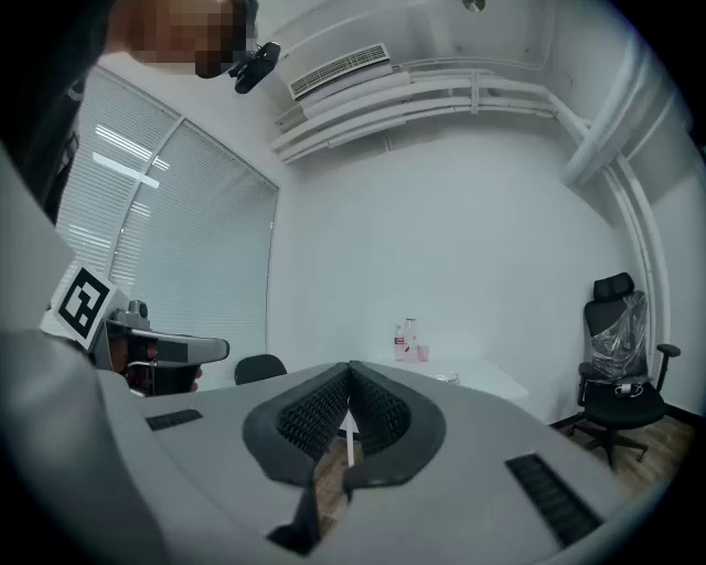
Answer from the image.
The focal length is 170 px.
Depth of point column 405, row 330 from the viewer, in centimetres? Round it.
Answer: 110
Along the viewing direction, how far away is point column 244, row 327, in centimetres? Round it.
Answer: 112
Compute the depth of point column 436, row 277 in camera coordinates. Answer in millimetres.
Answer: 1101
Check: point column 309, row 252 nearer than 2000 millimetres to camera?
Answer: yes
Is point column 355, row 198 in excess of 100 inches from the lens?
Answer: no
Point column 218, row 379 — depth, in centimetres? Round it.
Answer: 86
